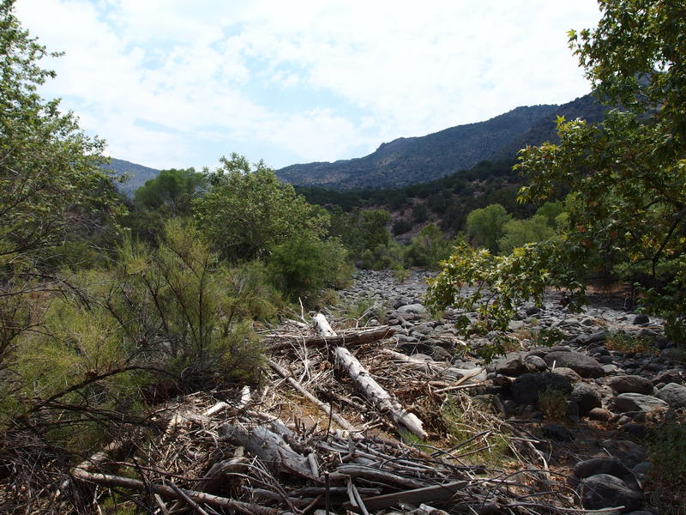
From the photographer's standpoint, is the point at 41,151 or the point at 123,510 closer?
the point at 123,510

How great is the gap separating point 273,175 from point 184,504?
15893 millimetres

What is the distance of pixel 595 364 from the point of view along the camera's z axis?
6.62 m

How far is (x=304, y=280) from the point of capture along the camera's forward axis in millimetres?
13102

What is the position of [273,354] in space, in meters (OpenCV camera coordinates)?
(-1.04, 1.45, 6.14)

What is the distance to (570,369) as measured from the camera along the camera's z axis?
6.49 metres

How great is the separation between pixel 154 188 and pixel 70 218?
37910mm

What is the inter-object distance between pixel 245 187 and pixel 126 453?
14418 mm

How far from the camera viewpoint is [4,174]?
11.0 feet

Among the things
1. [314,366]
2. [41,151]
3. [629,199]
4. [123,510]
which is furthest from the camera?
[41,151]

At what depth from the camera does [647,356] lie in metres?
7.55

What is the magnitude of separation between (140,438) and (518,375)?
535cm

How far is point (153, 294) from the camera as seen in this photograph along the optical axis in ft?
14.4

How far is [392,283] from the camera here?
22766 mm

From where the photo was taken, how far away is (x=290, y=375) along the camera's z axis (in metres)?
5.21

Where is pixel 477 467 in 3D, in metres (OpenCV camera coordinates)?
(0.97, 1.51, 2.94)

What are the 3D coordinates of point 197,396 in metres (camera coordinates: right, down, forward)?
(-1.50, 1.43, 4.22)

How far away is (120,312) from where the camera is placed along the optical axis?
444 cm

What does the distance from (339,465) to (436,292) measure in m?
3.14

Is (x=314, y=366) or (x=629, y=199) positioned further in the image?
(x=314, y=366)

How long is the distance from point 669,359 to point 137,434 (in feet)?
27.6

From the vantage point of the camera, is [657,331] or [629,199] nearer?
[629,199]

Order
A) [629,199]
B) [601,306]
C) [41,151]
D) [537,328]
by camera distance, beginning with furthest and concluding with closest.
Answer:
[601,306] > [537,328] > [41,151] > [629,199]
